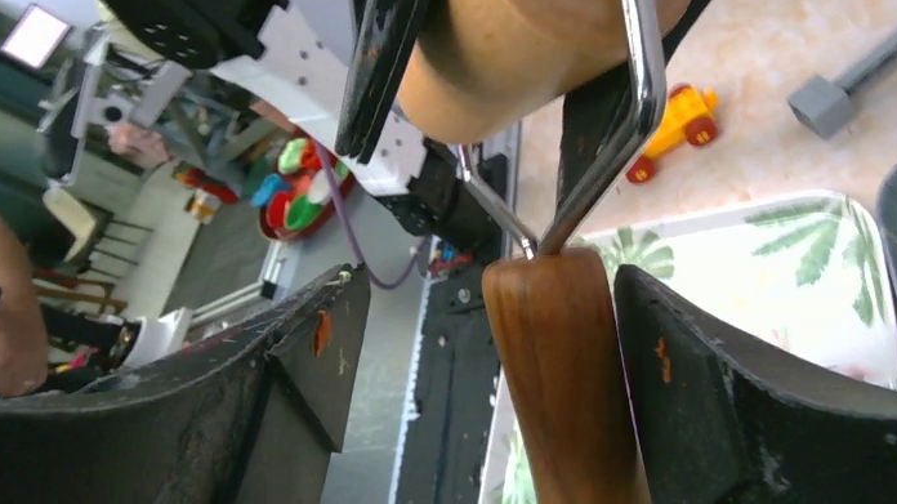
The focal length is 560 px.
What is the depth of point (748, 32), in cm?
52.8
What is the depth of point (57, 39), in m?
3.072
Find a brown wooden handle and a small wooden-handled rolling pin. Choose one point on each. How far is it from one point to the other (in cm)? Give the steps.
Brown wooden handle: pixel (544, 294), depth ≈ 11.7 cm
Small wooden-handled rolling pin: pixel (522, 36), depth ≈ 8.8 cm
Difference in the image plane ≈ 4.6 cm
Depth difference = 11.7 - 8.8 = 2.9 cm
Distance = √(difference in the image plane² + depth difference²) = √(4.6² + 2.9²) = 5.4 cm
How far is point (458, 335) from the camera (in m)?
0.590
